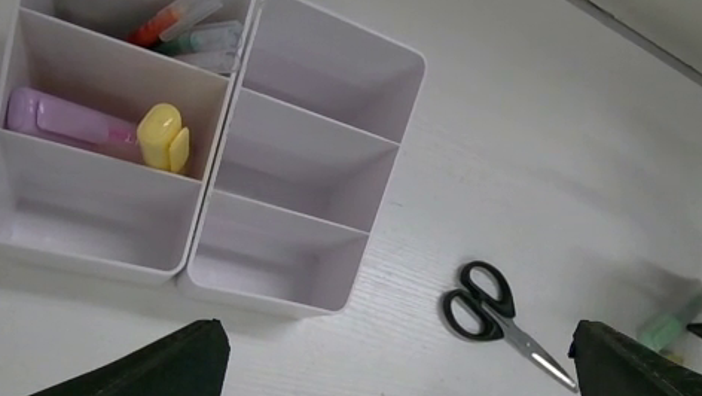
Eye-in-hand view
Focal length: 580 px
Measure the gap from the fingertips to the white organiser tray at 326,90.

26.1 cm

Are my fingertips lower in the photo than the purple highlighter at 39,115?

yes

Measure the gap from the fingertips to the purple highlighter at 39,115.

22.8 cm

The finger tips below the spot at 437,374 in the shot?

no

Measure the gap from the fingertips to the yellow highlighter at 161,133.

18.3 cm

